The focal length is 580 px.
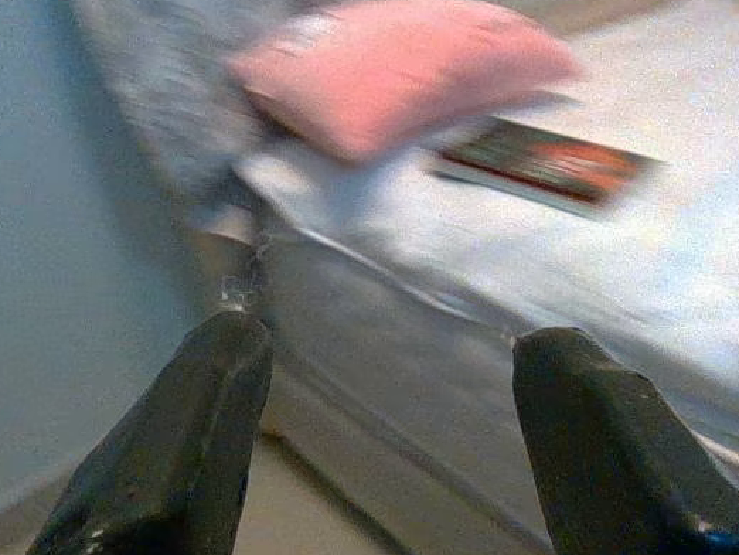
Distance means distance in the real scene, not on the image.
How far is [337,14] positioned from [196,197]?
0.932ft

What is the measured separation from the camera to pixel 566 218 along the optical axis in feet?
1.731

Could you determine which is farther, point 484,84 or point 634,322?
point 484,84

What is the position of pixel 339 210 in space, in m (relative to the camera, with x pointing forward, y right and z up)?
(0.653, -0.034, 0.075)

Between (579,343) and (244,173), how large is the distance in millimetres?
674

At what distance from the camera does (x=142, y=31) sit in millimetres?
664

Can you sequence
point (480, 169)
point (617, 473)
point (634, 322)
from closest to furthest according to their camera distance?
point (617, 473) → point (634, 322) → point (480, 169)

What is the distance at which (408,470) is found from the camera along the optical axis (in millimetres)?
704

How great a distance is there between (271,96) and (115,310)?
0.475 m

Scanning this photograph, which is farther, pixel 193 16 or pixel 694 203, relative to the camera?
pixel 193 16

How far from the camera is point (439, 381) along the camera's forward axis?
587 millimetres

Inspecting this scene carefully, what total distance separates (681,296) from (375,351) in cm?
32.1

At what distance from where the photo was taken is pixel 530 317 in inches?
18.96

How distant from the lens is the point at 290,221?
0.686 m

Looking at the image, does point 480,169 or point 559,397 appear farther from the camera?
point 480,169

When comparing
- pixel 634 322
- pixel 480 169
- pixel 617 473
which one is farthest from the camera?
pixel 480 169

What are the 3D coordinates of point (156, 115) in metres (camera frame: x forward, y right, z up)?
(0.676, -0.250, 0.190)

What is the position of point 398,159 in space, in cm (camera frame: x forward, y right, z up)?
(66.6, 3.3, 13.4)

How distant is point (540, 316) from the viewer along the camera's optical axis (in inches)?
18.72

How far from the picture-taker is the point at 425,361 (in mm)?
592

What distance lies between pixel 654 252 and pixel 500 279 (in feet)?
0.403

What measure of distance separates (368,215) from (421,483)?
0.329m

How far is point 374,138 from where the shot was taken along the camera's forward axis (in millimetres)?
616
